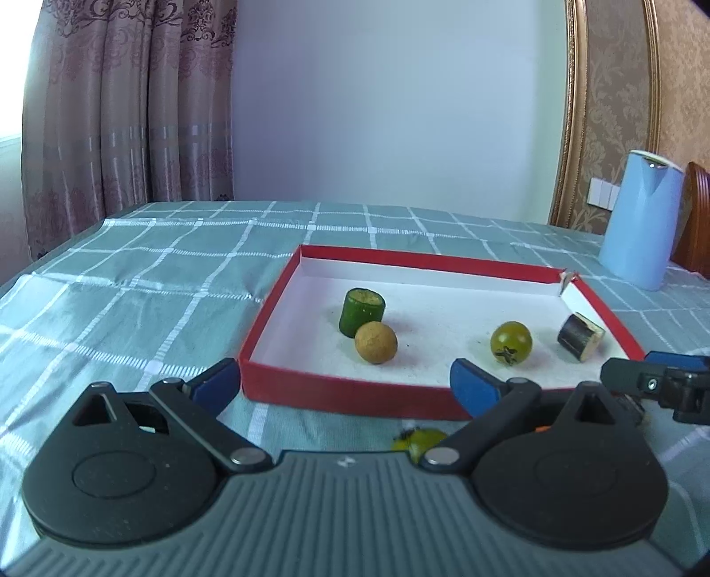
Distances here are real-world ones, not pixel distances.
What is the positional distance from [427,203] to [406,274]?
33.38 inches

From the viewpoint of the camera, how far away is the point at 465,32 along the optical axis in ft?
2.695

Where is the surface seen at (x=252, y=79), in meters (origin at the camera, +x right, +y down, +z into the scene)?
(-0.358, -0.767, 1.056)

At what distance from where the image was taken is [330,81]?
100.8 cm

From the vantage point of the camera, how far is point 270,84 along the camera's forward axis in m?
1.053

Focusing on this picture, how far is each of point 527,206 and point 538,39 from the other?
613mm

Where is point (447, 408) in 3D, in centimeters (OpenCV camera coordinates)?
(5.9, 7.4, 17.7)

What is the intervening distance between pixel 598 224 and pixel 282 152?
116.4 centimetres

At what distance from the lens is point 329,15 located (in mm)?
895

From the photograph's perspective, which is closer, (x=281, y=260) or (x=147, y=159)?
(x=281, y=260)

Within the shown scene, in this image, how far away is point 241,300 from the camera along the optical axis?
29.2 cm

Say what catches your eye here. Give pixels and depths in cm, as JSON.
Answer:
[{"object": "green cylinder", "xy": [363, 310], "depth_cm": 24.5}, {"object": "red tray", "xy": [350, 391], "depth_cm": 17.5}, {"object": "tan round fruit", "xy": [375, 343], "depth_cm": 21.8}, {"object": "yellow-green fruit", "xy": [422, 440], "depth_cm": 14.1}, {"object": "checked tablecloth", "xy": [133, 284], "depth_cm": 30.1}, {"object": "green tomato", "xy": [510, 343], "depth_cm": 22.0}]

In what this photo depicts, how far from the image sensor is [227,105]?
3.624ft

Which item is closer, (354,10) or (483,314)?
(483,314)

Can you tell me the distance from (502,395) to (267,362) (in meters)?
0.167

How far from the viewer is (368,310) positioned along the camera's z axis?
0.245 m

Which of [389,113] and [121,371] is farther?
[389,113]

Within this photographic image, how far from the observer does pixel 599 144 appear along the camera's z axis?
0.756 metres
